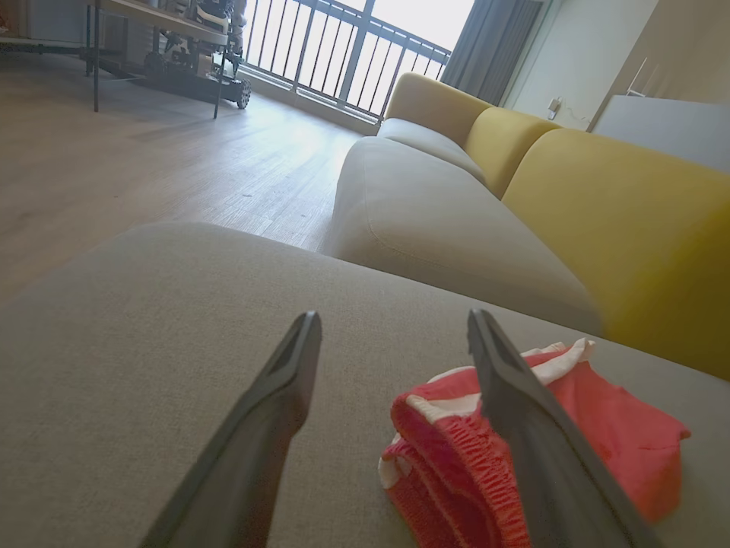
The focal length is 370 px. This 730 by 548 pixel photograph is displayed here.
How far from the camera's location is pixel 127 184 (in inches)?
50.72

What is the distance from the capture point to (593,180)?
106.0 centimetres

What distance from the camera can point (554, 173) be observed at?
1.31m

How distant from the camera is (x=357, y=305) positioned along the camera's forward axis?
0.38m

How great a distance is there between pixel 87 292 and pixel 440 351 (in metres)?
0.30

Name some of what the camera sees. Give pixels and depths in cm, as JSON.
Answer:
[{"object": "yellow backrest", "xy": [666, 243], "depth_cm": 71.8}]

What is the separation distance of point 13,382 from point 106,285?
0.11m

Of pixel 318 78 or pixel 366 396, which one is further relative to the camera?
pixel 318 78

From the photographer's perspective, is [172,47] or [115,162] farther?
[172,47]

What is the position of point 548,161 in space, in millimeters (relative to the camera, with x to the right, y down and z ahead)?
(707, -433, 1395)

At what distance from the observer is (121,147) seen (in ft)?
4.99

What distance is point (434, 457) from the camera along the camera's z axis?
0.596 feet

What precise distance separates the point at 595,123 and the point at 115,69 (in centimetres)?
277.4

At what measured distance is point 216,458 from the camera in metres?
0.06

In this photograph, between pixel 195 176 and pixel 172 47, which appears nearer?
pixel 195 176

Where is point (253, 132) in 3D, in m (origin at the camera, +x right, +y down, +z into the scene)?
(-0.699, -0.895, 2.430)

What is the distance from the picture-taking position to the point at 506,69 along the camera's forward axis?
341.5 cm

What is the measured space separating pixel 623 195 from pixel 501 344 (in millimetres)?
1051
